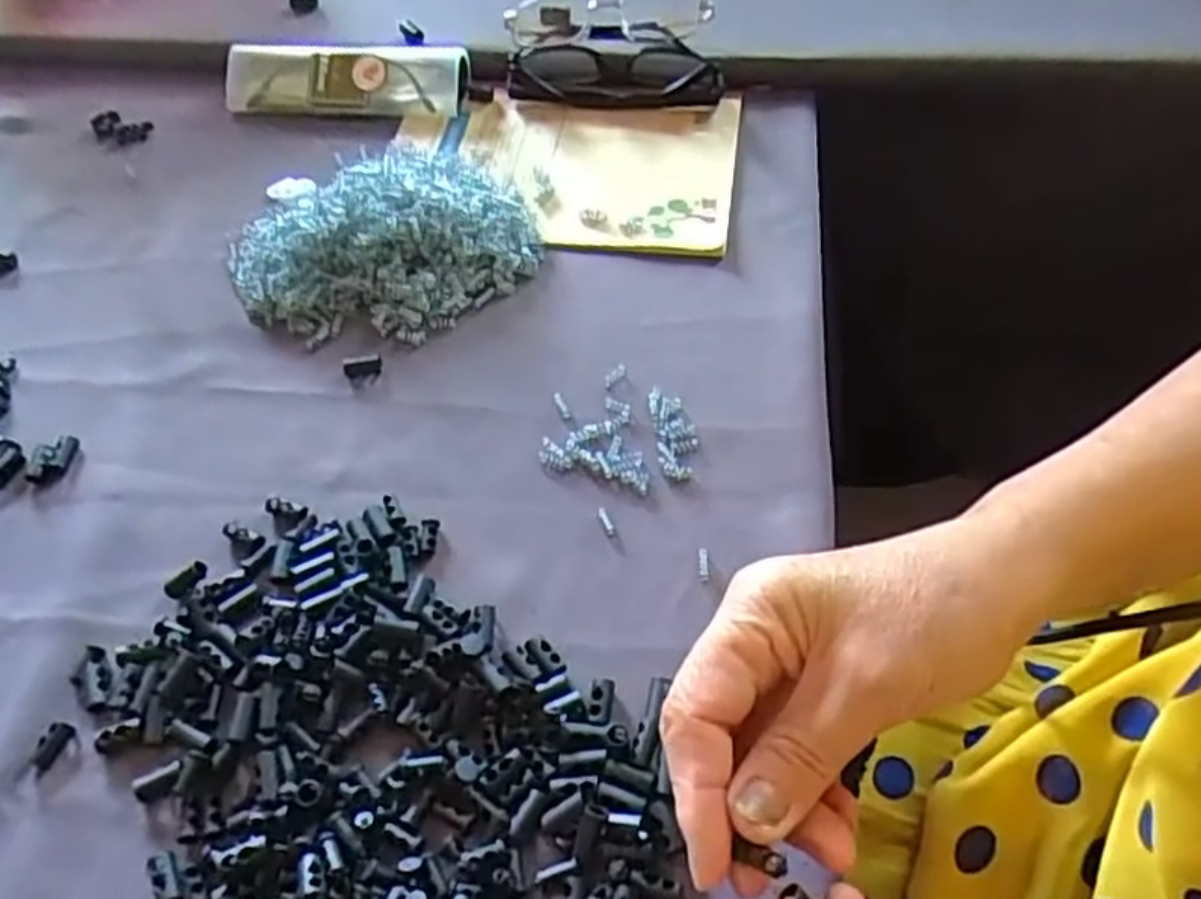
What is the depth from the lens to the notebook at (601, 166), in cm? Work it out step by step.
Opposite edges: (461, 149), (736, 150)
Actual size parallel to the image plane ≈ 16.0 cm
Apparent size = sqrt((736 - 461)^2 + (150 - 149)^2) = 275 px
Focal length ≈ 940 px
Depth = focal length * actual size / apparent size = 940 * 16.0 / 275 = 54.7 cm
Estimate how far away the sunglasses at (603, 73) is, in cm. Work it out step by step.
Opposite edges: (507, 75), (724, 78)
Actual size parallel to the image plane ≈ 13.3 cm
Apparent size = sqrt((724 - 507)^2 + (78 - 75)^2) = 217 px
Depth = focal length * actual size / apparent size = 940 * 13.3 / 217 = 57.6 cm
